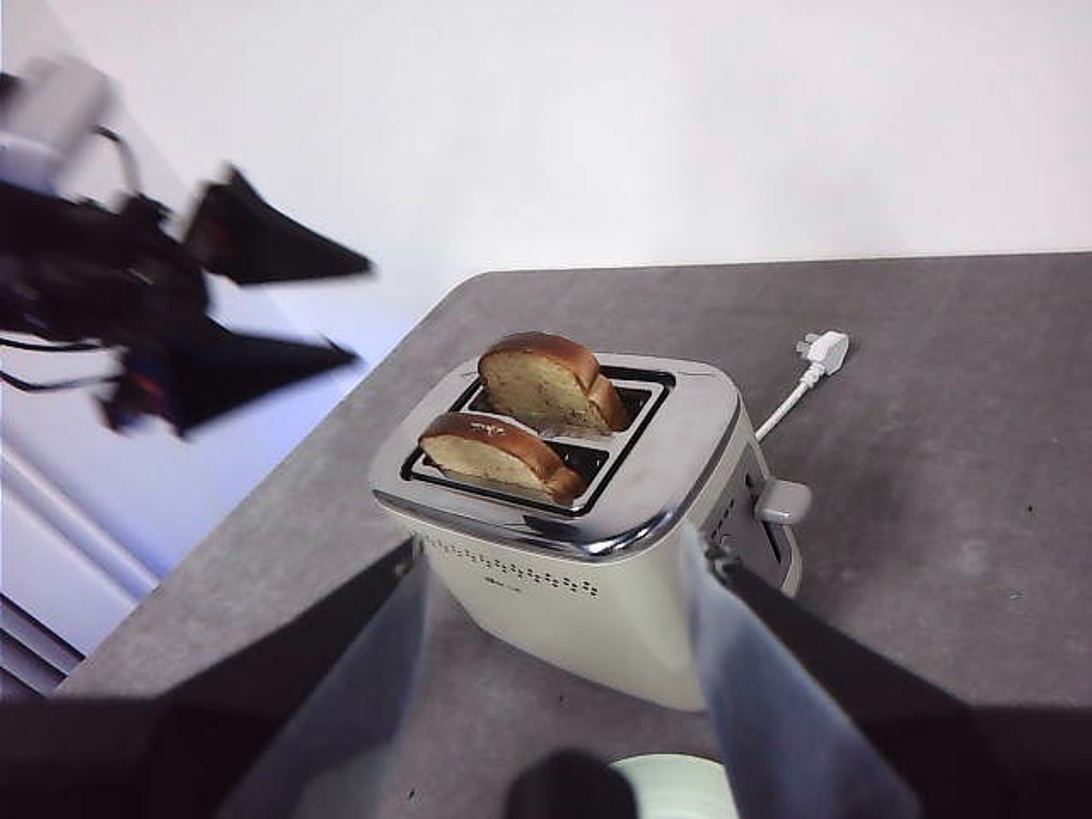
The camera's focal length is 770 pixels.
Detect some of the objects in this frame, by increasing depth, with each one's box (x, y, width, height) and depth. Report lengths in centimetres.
- white toaster: [370, 353, 440, 357], 42.5 cm
- bread slice: [418, 413, 169, 90], 44.9 cm
- white plate: [613, 754, 124, 65], 45.3 cm
- bread slice: [478, 331, 152, 102], 49.8 cm
- white power plug: [756, 331, 94, 111], 67.8 cm

